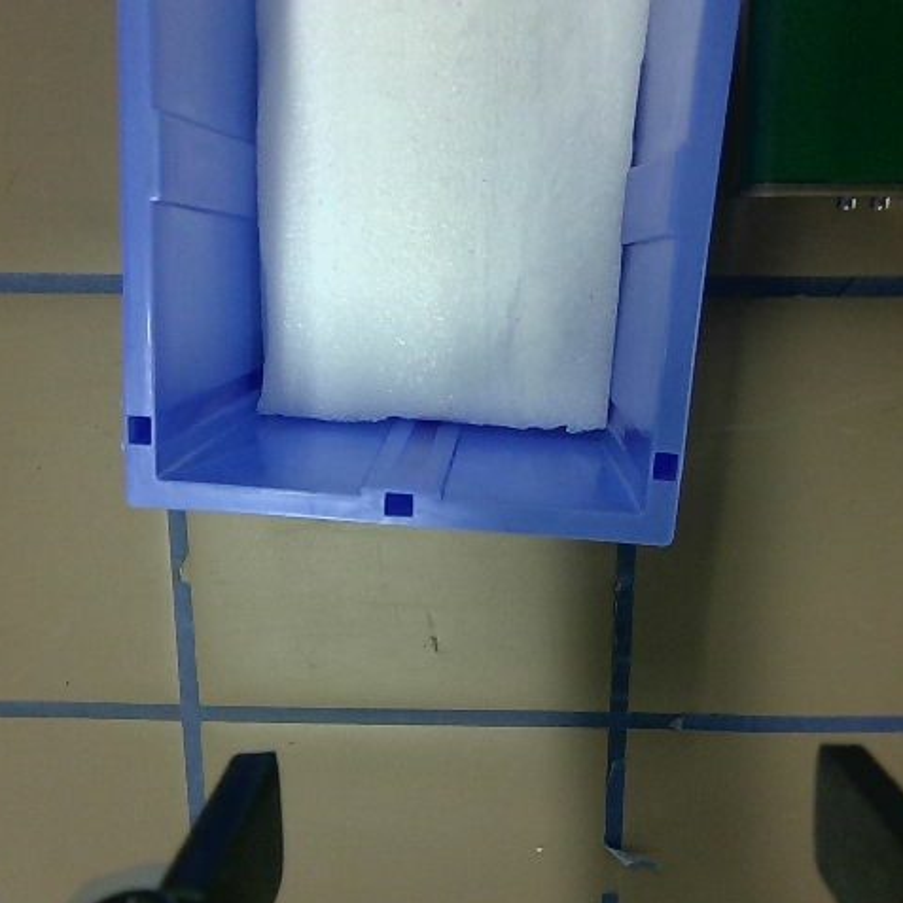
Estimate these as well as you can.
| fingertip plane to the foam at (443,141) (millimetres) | 242 |
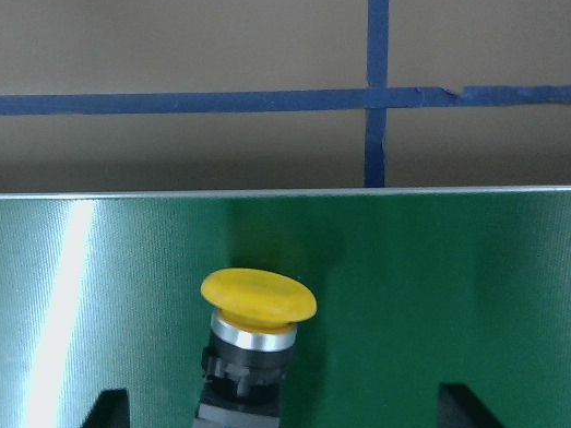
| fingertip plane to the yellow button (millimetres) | 20 |
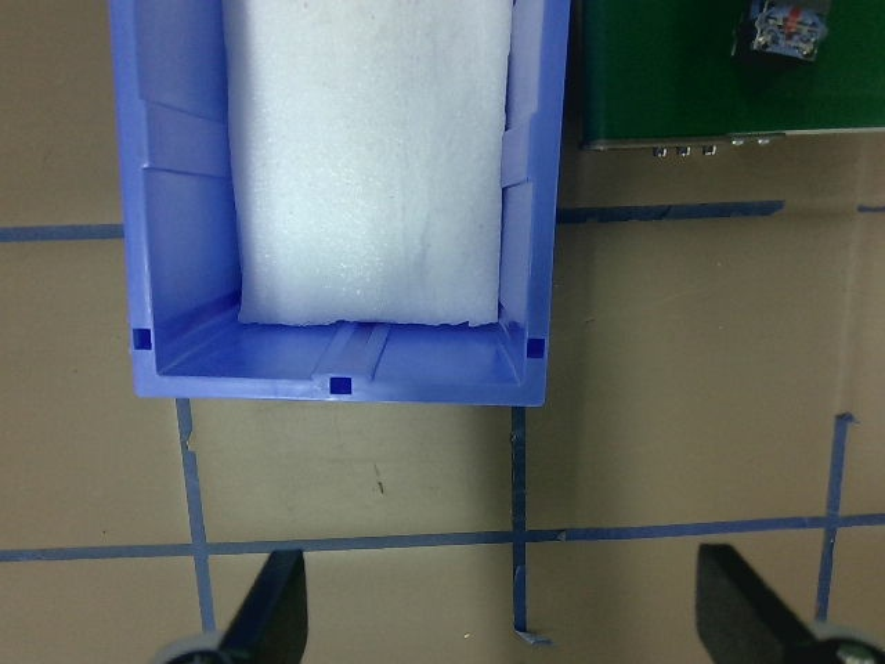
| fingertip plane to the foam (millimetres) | 239 |
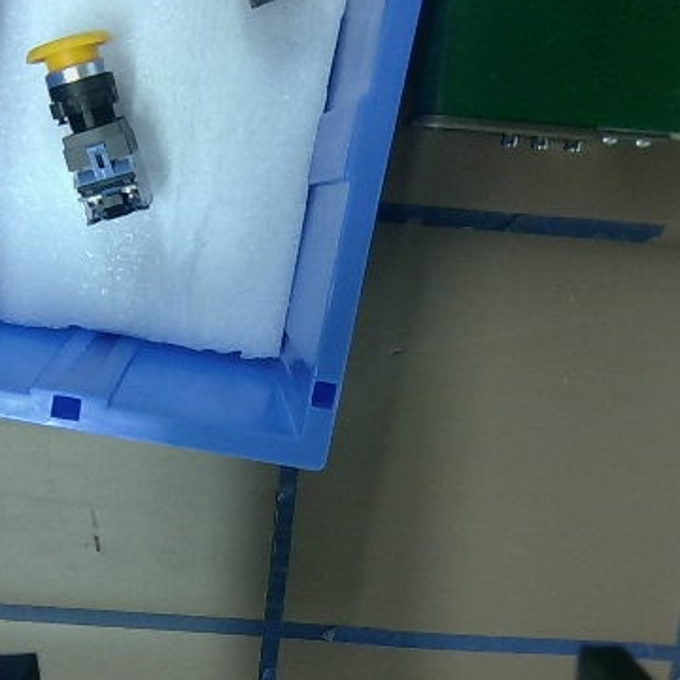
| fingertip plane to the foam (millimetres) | 261 |
